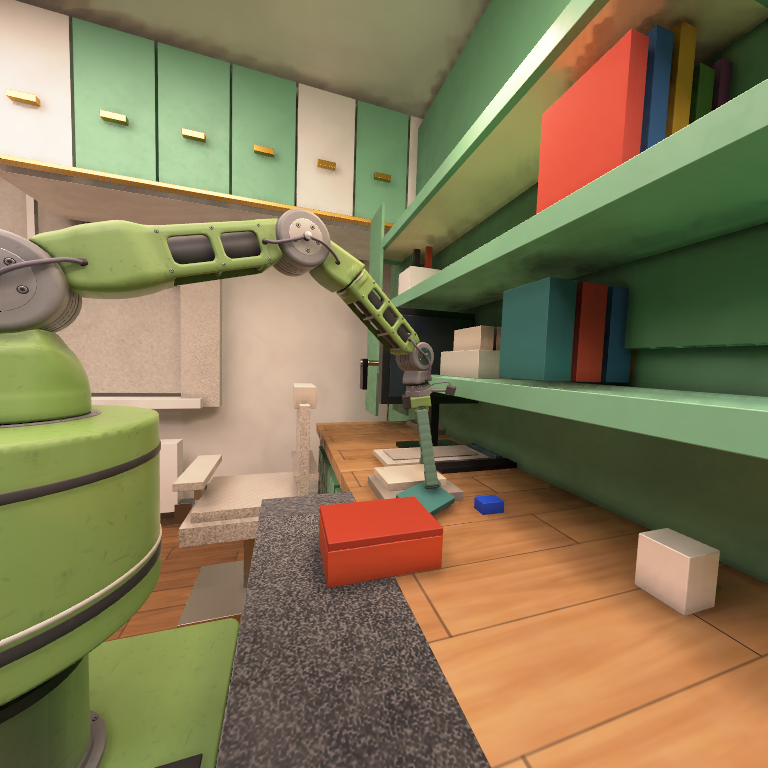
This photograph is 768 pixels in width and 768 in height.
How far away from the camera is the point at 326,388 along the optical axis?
2.524m

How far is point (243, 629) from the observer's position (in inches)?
16.25

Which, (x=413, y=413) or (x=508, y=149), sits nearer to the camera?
(x=508, y=149)

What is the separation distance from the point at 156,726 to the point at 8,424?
0.539 metres

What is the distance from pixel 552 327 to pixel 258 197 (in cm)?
170.0

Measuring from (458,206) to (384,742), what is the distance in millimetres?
1353

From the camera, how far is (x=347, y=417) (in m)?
2.591

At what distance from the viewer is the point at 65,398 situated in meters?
0.422

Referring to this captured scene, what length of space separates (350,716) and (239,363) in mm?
2308

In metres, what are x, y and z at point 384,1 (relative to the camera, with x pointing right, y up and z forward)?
(0.002, 1.664, 1.366)

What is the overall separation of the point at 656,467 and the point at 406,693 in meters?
0.707

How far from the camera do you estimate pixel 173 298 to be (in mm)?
2118

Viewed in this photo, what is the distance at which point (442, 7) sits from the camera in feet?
4.531

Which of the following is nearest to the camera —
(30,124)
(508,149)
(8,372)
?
(8,372)

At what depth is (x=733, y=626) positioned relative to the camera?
17.52 inches

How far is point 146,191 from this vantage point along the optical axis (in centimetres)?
160.5

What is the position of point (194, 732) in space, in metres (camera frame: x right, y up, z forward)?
(-0.308, -0.567, 0.511)

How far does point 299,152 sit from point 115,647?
212.6 cm

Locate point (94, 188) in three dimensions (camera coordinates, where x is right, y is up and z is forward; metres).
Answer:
(-1.440, 0.972, 1.561)

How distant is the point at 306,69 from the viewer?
1.695 metres

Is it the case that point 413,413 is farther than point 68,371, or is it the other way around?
point 413,413

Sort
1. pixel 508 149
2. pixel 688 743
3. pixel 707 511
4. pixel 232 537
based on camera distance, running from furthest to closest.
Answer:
1. pixel 232 537
2. pixel 508 149
3. pixel 707 511
4. pixel 688 743

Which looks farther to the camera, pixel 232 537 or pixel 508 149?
pixel 232 537
